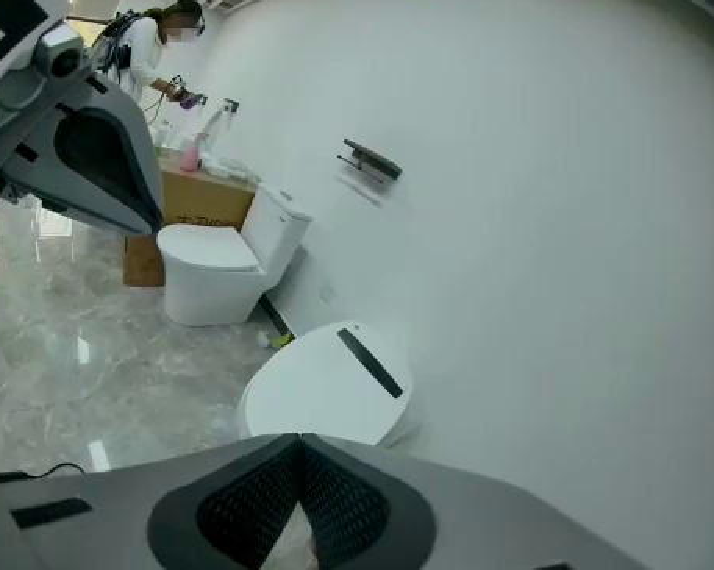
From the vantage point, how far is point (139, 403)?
0.58 metres

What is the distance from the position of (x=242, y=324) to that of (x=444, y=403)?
3.687ft

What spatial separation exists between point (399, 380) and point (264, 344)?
80.0 cm

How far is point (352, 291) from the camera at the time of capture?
1126mm

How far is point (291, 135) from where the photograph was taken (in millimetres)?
1382

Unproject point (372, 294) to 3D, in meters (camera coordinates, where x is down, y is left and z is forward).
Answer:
(0.041, -0.070, 1.069)

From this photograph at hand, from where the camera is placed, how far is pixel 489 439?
0.76 metres

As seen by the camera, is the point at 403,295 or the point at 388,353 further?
the point at 403,295

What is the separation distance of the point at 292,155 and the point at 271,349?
1.19 meters

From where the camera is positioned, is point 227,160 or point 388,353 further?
point 227,160

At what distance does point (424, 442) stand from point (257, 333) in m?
1.04

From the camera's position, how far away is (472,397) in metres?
0.81

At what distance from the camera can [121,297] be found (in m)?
0.84

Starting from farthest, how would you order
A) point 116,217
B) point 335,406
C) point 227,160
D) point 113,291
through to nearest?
point 227,160, point 113,291, point 335,406, point 116,217

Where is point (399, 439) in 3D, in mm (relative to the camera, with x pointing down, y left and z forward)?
(676, -216, 938)

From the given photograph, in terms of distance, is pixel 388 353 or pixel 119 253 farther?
pixel 119 253

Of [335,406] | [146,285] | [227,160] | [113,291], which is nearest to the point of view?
[335,406]

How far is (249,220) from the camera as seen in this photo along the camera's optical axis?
3.868 ft

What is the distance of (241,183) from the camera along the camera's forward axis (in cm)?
121.2

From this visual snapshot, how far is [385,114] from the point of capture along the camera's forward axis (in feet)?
3.41

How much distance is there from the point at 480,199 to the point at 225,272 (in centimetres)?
104.6

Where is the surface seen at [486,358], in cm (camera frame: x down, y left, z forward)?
(24.7, -47.3, 80.5)

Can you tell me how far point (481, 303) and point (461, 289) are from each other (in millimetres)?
87
